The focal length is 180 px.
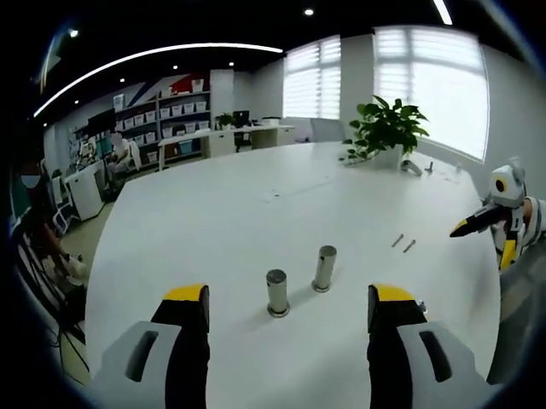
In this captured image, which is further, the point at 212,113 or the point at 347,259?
the point at 212,113

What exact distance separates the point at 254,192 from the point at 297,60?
4246mm

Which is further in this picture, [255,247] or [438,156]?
[438,156]

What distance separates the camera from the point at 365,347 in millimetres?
140

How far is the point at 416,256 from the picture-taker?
0.26 meters

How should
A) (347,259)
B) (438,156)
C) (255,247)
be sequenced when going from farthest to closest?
(438,156), (255,247), (347,259)

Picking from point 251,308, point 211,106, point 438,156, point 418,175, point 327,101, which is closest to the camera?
point 251,308

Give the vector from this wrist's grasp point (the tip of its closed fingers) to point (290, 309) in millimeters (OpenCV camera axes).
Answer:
(2, 61, 76)

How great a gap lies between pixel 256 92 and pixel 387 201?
18.492 ft

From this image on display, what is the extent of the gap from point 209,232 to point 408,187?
0.66m

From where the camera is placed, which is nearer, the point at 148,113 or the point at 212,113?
the point at 148,113

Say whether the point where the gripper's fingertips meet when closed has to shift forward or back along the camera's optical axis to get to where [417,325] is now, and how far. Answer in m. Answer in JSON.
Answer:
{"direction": "back", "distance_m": 0.063}

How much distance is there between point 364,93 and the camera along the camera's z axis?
85.73 inches

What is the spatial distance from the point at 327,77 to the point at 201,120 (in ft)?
11.10

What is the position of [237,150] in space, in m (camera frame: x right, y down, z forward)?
(-1.054, -1.284, 3.728)

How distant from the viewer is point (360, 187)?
0.52m

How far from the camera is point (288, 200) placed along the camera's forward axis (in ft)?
1.43

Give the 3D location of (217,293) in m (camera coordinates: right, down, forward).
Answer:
(-0.088, 0.110, 0.206)

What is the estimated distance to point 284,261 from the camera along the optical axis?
264 millimetres

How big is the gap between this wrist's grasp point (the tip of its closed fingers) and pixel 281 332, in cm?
9.1

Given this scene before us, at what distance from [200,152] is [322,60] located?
3746mm

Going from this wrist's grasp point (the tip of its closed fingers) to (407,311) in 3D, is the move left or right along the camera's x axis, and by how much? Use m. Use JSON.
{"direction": "right", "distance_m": 0.057}

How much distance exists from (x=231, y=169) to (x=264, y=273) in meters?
0.53

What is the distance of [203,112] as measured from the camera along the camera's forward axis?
4015mm

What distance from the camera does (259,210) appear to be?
39.3 centimetres

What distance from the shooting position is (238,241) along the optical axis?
0.30 metres

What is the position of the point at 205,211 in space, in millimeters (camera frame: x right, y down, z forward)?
(-185, 6, 387)
